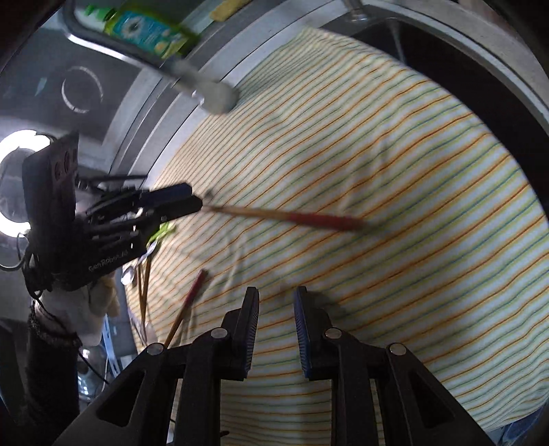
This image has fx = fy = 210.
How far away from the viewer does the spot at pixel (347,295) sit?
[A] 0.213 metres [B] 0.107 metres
B
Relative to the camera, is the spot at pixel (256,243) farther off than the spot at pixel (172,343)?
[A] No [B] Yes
A
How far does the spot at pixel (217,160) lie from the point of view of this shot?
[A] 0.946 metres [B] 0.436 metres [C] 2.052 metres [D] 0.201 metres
D
